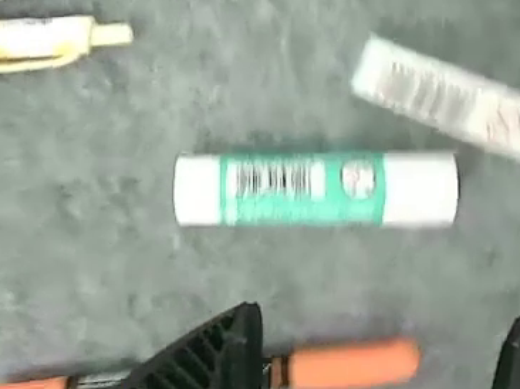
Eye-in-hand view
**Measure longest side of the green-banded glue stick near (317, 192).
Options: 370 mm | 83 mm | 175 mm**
83 mm

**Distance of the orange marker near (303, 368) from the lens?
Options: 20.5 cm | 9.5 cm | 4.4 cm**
20.5 cm

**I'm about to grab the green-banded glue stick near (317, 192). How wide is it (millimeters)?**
21 mm

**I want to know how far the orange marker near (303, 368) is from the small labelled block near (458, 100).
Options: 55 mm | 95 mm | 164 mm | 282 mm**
95 mm

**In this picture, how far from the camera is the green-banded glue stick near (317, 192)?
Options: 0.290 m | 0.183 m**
0.183 m

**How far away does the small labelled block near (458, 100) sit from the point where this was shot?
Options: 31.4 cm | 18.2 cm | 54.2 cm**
18.2 cm

